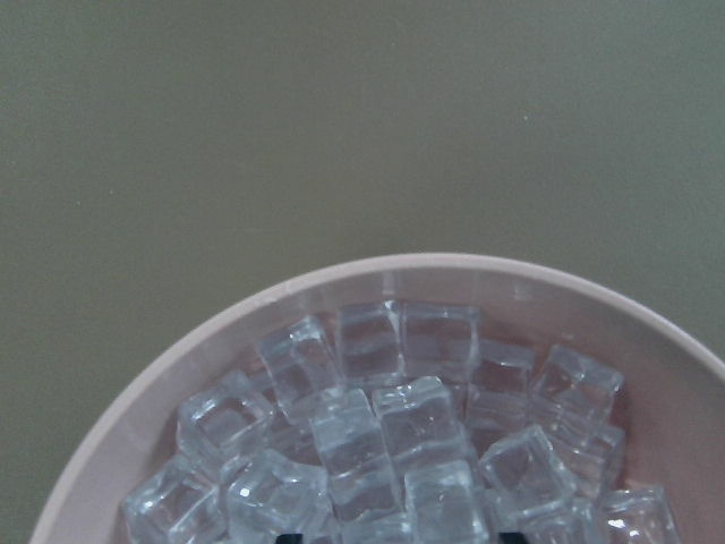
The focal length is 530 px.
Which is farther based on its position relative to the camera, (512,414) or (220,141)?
(220,141)

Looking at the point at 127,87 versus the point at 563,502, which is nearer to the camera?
the point at 563,502

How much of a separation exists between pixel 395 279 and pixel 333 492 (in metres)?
0.07

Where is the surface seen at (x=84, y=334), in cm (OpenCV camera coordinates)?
(-11.5, 2.5, 21.7)

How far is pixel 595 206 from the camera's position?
0.736 feet

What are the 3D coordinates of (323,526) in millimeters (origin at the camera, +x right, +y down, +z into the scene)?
(-12, 75, 157)

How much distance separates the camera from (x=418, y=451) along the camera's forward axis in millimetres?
163

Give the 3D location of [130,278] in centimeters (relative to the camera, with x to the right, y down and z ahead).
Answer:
(-9.7, 0.1, 21.9)

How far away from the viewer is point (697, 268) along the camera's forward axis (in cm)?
22.3

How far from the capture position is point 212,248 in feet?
0.72

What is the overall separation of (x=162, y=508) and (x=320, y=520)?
0.04 meters

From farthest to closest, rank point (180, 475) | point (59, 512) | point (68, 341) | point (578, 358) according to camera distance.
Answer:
point (68, 341) → point (578, 358) → point (180, 475) → point (59, 512)

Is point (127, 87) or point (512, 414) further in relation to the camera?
point (127, 87)

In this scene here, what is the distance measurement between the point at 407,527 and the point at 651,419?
0.10 m

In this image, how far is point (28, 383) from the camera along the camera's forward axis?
0.705 feet

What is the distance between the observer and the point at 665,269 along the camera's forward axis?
0.22m

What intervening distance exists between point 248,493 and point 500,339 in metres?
0.09

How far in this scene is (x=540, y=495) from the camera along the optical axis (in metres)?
0.16

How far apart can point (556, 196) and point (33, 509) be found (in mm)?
251

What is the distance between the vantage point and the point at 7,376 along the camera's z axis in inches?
8.46

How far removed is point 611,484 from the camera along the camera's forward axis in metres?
0.17

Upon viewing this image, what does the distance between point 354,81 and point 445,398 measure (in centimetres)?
14.1

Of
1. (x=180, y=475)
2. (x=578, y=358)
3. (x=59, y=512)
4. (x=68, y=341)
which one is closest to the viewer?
(x=59, y=512)
